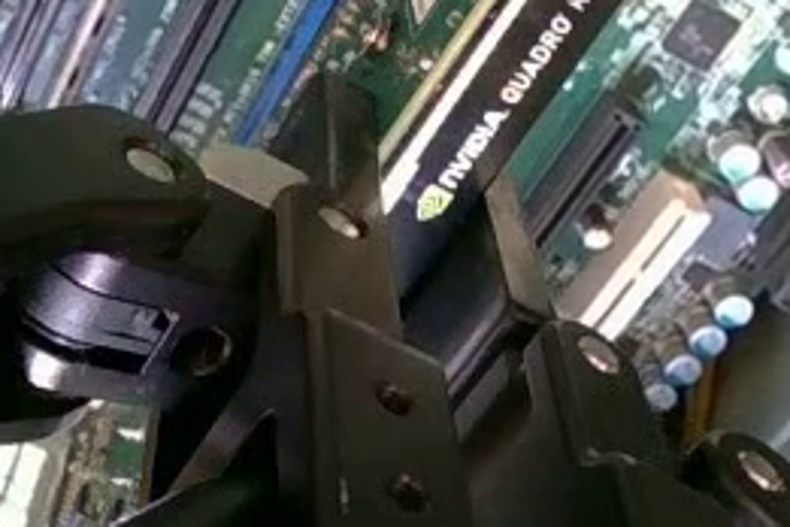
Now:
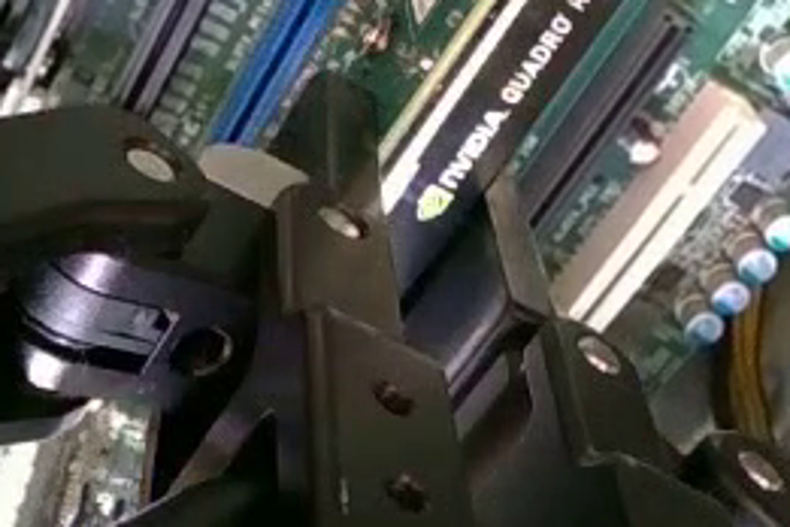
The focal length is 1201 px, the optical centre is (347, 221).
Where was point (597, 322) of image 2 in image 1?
hidden
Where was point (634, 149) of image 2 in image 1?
[588, 236]
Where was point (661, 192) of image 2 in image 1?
[614, 276]
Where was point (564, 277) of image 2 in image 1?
hidden
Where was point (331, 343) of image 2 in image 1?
on the gripper
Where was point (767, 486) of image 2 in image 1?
on the gripper
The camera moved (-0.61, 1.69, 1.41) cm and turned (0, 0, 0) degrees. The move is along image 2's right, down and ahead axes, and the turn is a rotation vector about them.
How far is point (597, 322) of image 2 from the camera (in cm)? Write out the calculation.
Match in image 1: hidden, so can't triangulate
Depth by eye ≈ 24.6 cm
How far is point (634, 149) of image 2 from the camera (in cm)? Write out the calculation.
Match in image 1: (588, 236)
Lens distortion: small
Corrected for the turn = (588, 236) rotated by (0, 0, 0) degrees = (588, 236)
Disparity in y = 236 − 149 = 87 px
Pixels from centre = 236 − 221 = 15 px
Depth = (focal length × move down − pixels from centre × move ahead) ÷ disparity = (1201 × 1.69 − 15 × 1.41) ÷ 87 = (2029.69 − 21.15) ÷ 87 = 2008.54 ÷ 87 = 23.1 cm
